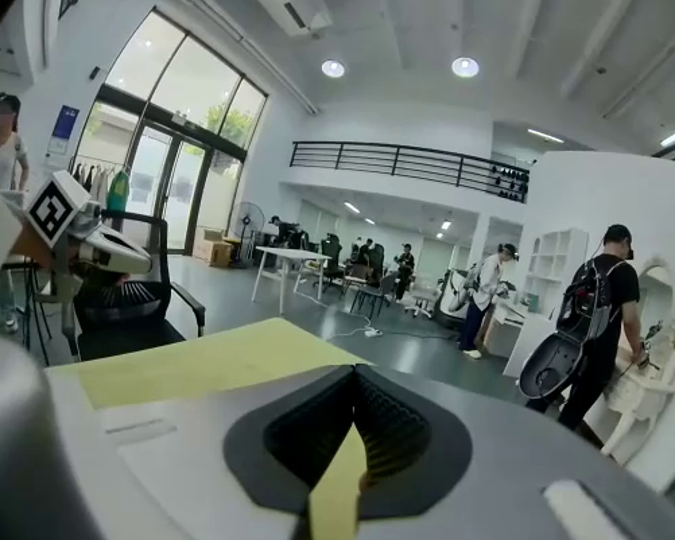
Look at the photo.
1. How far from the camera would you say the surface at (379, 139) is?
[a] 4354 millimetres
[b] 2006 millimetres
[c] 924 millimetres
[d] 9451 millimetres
[a]
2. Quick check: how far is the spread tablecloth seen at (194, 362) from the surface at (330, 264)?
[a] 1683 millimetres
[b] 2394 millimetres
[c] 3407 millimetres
[c]
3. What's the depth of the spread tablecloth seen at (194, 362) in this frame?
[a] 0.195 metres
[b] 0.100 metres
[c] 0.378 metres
[c]
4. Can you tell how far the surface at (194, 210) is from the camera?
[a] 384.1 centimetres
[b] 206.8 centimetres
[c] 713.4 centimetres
[a]
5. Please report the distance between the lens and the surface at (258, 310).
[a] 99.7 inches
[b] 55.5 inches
[a]
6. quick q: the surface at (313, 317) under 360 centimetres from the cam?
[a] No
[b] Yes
[b]
